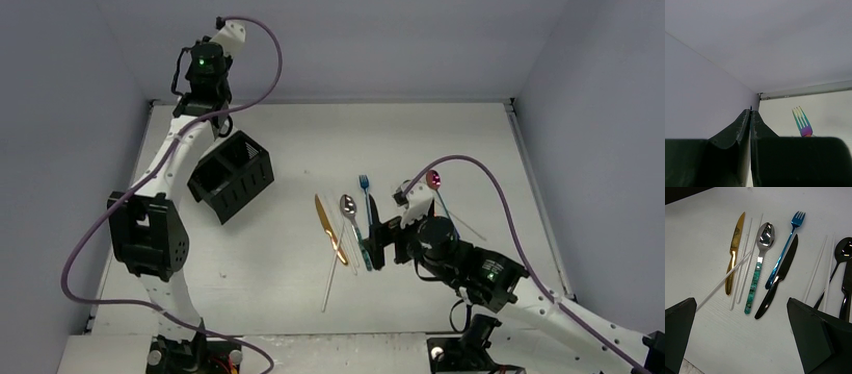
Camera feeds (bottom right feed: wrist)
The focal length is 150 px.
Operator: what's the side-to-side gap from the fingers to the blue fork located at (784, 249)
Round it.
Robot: 10 centimeters right
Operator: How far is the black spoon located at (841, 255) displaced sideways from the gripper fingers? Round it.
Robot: 21 centimeters right
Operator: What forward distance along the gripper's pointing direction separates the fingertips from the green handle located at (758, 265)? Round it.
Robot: Around 17 centimeters
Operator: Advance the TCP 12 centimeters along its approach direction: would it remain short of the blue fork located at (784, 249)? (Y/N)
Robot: Y
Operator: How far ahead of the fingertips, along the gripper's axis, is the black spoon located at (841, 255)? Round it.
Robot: Around 17 centimeters
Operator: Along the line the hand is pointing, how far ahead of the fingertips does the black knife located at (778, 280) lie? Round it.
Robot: Around 13 centimeters
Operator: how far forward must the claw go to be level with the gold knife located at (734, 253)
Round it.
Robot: Around 20 centimeters
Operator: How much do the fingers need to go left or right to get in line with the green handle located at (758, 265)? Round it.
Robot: 4 centimeters right
